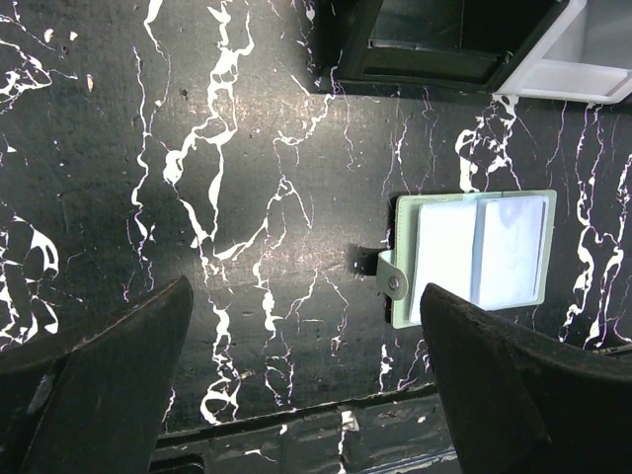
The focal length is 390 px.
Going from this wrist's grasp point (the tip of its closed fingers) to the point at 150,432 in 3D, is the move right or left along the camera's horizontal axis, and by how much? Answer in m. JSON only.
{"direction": "left", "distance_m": 0.045}

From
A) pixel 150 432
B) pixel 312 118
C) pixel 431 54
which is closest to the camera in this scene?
pixel 150 432

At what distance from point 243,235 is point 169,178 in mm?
59

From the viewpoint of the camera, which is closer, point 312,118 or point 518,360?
point 518,360

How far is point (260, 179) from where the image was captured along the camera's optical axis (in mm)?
256

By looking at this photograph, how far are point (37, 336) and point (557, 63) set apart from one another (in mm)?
375

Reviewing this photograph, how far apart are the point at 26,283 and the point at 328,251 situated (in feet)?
0.622

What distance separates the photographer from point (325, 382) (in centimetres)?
30.2

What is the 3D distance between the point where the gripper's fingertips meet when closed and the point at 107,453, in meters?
0.081

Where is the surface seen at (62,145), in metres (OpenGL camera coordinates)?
(-0.140, 0.053, -0.217)

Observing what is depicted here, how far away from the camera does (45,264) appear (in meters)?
0.226

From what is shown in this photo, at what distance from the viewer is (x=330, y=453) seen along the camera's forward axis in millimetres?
319

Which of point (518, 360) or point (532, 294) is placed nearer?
point (518, 360)

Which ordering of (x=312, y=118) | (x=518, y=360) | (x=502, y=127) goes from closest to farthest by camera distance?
(x=518, y=360) → (x=312, y=118) → (x=502, y=127)

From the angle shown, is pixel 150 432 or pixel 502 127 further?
pixel 502 127

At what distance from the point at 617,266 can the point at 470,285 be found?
190mm

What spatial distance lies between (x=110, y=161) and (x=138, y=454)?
0.576 feet

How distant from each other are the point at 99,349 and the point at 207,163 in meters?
0.175

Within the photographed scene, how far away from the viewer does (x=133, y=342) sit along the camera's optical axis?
101mm

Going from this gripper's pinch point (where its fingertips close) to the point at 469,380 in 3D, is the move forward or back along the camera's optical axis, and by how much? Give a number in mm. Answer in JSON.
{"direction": "back", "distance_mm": 47}

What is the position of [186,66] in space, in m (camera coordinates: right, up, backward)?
(-0.073, 0.103, -0.229)

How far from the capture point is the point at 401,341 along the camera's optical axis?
31.7 centimetres

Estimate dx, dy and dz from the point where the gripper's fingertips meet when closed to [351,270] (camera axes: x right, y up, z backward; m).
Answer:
(0.033, -0.004, -0.140)

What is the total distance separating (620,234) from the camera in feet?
1.233

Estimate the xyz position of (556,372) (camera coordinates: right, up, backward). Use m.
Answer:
(0.043, -0.023, -0.067)

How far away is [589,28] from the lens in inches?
12.35

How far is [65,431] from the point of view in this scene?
0.073m
